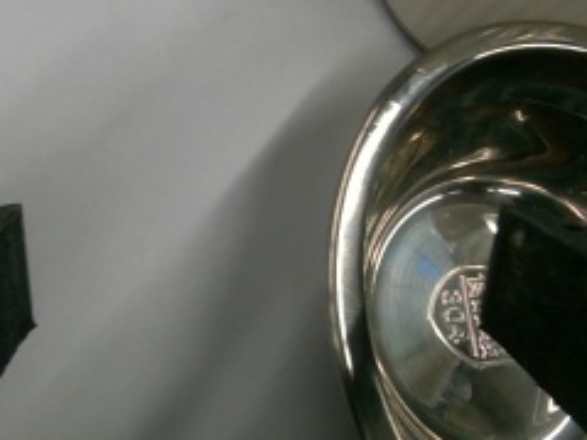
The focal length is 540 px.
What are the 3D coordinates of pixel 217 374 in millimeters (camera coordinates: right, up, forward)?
(-20, -40, 138)

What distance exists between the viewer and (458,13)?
16.6 cm

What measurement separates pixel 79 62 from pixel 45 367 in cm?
8.4

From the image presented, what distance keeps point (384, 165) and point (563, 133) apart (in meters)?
0.068

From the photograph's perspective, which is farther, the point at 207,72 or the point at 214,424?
the point at 207,72

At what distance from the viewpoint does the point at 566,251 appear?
0.282 ft

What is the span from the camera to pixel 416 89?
12.4cm

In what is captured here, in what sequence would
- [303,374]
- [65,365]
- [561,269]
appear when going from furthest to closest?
[303,374] → [65,365] → [561,269]

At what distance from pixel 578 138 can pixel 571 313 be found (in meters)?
0.090

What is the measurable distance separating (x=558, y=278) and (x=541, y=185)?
89 millimetres

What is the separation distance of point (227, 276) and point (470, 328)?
7.3cm

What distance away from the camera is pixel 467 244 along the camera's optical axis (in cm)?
17.1

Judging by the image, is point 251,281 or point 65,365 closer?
point 65,365

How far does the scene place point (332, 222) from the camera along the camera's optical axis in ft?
0.367

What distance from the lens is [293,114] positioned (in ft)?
0.538

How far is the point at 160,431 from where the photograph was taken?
130 mm

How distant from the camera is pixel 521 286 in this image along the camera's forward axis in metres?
0.095

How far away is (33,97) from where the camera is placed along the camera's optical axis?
0.137 meters

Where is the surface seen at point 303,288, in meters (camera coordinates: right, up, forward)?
(0.002, -0.019, 0.152)

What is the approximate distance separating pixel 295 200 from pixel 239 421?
0.204 feet

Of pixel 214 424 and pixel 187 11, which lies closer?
pixel 214 424

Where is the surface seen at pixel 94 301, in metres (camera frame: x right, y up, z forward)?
(-0.051, -0.021, 0.131)

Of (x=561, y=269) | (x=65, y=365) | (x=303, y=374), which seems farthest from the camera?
(x=303, y=374)
